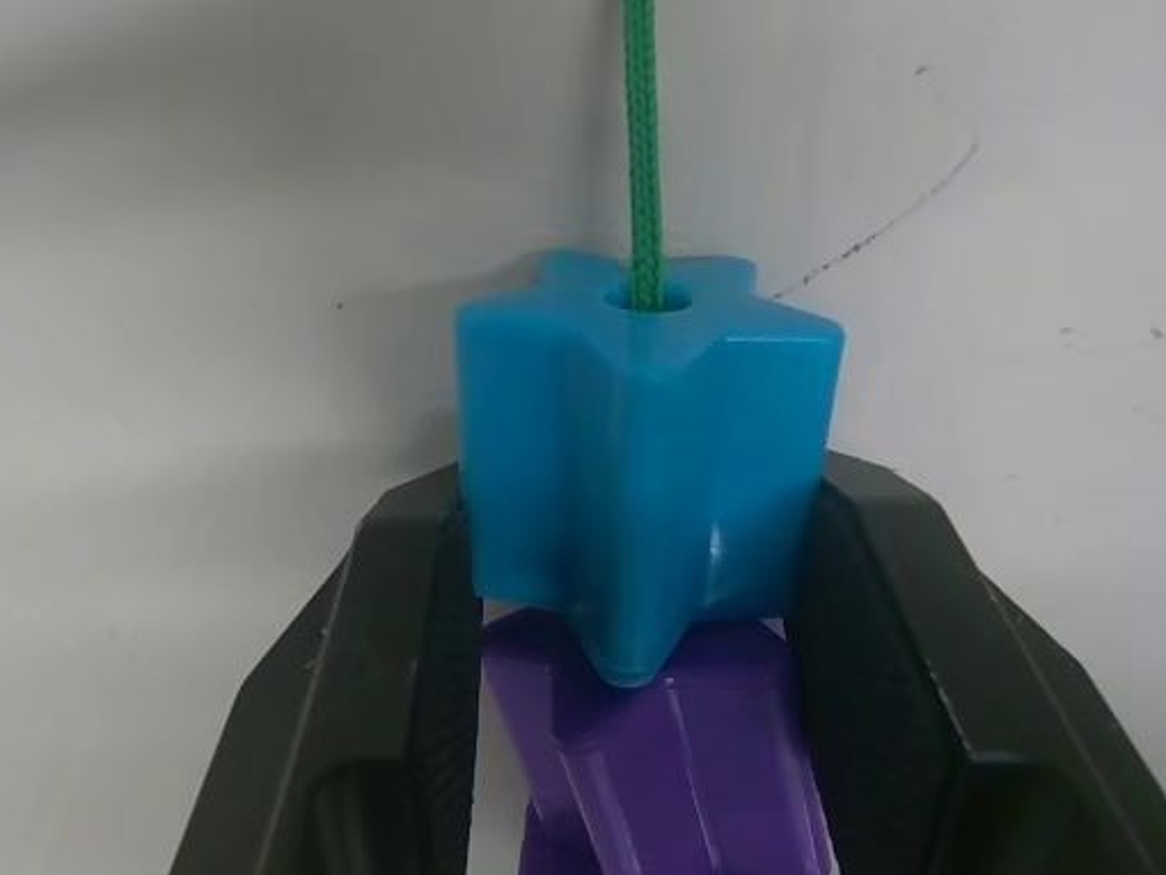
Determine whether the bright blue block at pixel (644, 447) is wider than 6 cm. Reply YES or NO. NO
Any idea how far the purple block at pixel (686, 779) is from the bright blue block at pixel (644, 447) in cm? around 3.8 cm
